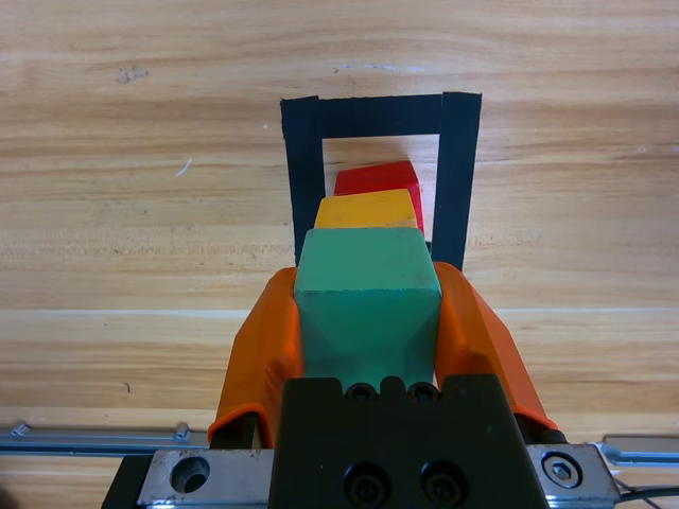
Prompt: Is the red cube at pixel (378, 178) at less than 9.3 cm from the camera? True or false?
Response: False

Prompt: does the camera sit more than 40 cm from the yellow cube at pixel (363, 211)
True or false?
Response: False

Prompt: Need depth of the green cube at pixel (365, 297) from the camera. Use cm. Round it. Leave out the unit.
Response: 11

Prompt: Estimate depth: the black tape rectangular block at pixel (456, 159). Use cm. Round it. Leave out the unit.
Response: 22

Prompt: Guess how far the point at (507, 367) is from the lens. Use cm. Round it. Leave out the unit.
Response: 9

